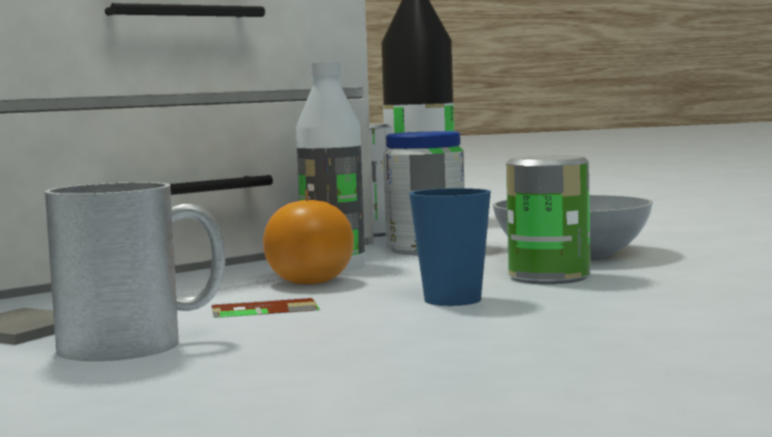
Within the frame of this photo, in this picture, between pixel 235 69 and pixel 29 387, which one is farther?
pixel 235 69

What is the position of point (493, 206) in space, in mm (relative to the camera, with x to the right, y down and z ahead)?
(109, -12, 1123)

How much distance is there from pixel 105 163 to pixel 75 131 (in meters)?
0.042

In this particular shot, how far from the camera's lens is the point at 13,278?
992mm

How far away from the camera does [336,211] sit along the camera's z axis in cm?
100.8

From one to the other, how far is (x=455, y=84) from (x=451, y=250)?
2944 mm

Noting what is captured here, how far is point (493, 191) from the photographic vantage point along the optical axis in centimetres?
182.9

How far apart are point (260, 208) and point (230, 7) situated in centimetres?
21.1

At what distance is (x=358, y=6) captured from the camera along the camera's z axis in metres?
1.217

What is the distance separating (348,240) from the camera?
1.003 meters

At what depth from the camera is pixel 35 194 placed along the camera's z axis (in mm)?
1000

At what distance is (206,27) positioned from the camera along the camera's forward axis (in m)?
1.098

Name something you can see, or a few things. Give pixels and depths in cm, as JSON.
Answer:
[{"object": "mug", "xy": [120, 269], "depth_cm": 74.8}, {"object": "bottle", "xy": [332, 153], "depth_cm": 107.0}]

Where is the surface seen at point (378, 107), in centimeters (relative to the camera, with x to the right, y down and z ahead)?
(-2.6, -37.2, 372.9)

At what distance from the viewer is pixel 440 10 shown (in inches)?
147.45

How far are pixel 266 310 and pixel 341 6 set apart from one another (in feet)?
1.414

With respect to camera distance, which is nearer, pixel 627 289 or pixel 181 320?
pixel 181 320

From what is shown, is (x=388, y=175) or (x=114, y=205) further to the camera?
(x=388, y=175)
